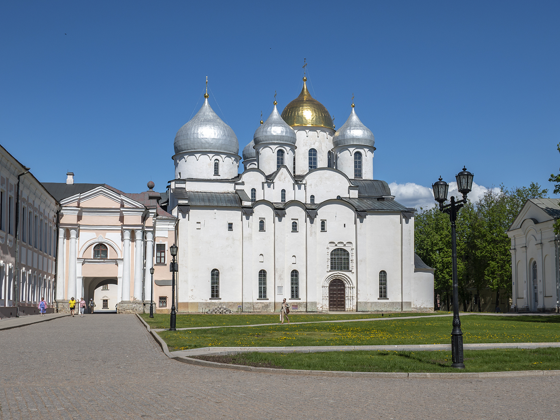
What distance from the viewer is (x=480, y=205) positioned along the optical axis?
229ft

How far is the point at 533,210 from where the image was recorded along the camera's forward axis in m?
51.4

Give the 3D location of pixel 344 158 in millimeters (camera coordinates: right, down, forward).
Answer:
(6372, -5107, 66381)

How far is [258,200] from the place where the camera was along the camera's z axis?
5733cm

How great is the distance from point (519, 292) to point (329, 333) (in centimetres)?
3416

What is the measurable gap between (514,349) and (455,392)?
6.96 metres

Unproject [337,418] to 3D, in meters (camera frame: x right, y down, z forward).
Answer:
(0.69, 2.52, 8.15)

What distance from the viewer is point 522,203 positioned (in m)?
66.8

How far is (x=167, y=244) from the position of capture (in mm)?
56034

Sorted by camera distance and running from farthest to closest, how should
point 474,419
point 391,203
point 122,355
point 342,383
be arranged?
point 391,203
point 122,355
point 342,383
point 474,419

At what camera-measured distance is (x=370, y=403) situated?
9228mm

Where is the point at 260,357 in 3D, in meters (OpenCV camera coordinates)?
(-0.42, 3.14, 14.47)

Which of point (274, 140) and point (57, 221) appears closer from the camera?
point (57, 221)

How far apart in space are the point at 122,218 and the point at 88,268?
4666 mm

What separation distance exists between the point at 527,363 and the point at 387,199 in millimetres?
49981

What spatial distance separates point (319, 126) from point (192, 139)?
520 inches

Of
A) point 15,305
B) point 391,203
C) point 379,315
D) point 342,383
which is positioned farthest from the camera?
point 391,203

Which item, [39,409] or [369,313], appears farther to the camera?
[369,313]

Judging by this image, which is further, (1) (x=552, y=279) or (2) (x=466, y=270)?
(2) (x=466, y=270)

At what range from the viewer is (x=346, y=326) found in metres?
30.0

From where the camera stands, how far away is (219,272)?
56498 mm

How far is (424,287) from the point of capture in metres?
59.4

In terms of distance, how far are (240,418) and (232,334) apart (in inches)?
611
